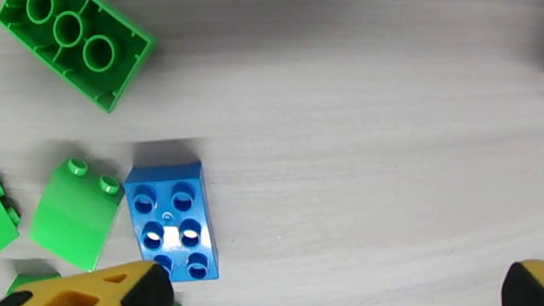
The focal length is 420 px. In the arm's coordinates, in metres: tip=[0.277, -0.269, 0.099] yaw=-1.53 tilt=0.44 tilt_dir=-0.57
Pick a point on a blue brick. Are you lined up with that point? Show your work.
Blue brick: pixel (171, 218)
Where the gripper would land: (271, 182)
Error right in the picture ≈ -0.042 m
Error up in the picture ≈ -0.006 m
Picture right, in the arm's axes = (cos(yaw), sin(yaw)) = (cos(-1.53), sin(-1.53)) = (0.041, -0.999)
Picture up, in the arm's axes = (-sin(yaw), cos(yaw)) = (0.999, 0.041)
Move = error right * picture right + error up * picture up = -0.042 * (0.041, -0.999) + (-0.006) * (0.999, 0.041) = (-0.008, 0.042) m
Goal = tip + move = (0.277, -0.269) + (-0.008, 0.042) = (0.269, -0.227) m
Length of the move = sqrt((-0.008)^2 + 0.042^2) = 0.043 m
Lined up (within 0.02 m)? 0.043 >= 0.02, so no
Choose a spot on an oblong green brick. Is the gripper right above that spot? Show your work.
Oblong green brick: pixel (77, 29)
Where the gripper would land: (271, 182)
Error right in the picture ≈ -0.078 m
Error up in the picture ≈ 0.067 m
Picture right, in the arm's axes = (cos(yaw), sin(yaw)) = (cos(-1.53), sin(-1.53)) = (0.041, -0.999)
Picture up, in the arm's axes = (-sin(yaw), cos(yaw)) = (0.999, 0.041)
Move = error right * picture right + error up * picture up = -0.078 * (0.041, -0.999) + 0.067 * (0.999, 0.041) = (0.064, 0.081) m
Goal = tip + move = (0.277, -0.269) + (0.064, 0.081) = (0.341, -0.188) m
Length of the move = sqrt(0.064^2 + 0.081^2) = 0.103 m
Lined up (within 0.02 m)? 0.103 >= 0.02, so no
